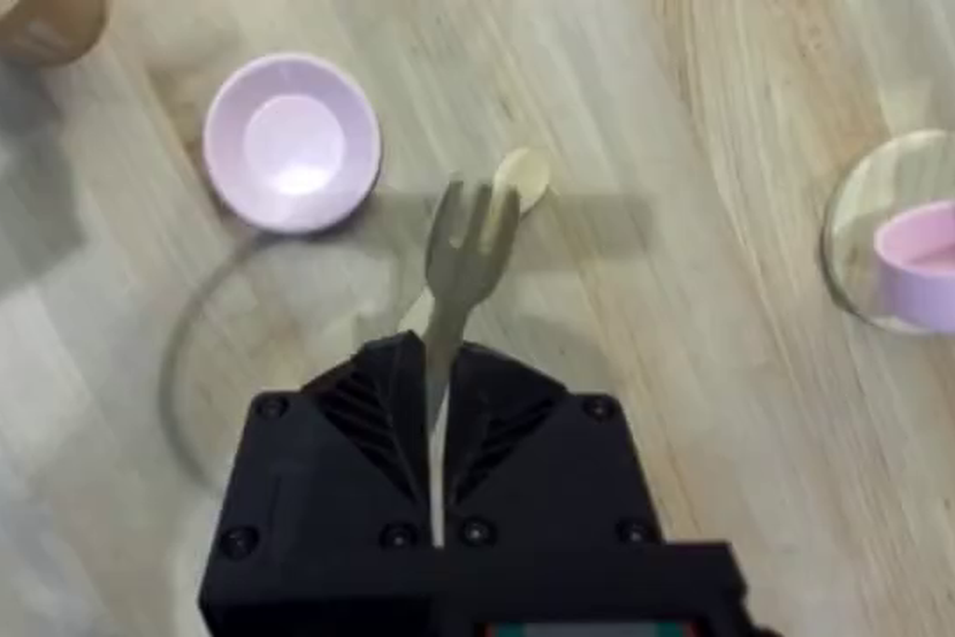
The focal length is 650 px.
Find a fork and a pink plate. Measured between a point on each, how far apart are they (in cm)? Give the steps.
Fork: pixel (466, 255), depth ≈ 20.1 cm
Pink plate: pixel (292, 138), depth ≈ 29.8 cm
Gap in the image plane ≈ 9.7 cm
Depth gap = 29.8 − 20.1 = 9.7 cm
Total distance = √(gap in the image plane² + depth gap²) = √(9.7² + 9.7²) = 13.7 cm
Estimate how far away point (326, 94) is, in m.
0.29
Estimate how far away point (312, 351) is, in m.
0.32
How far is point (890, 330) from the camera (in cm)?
33.6
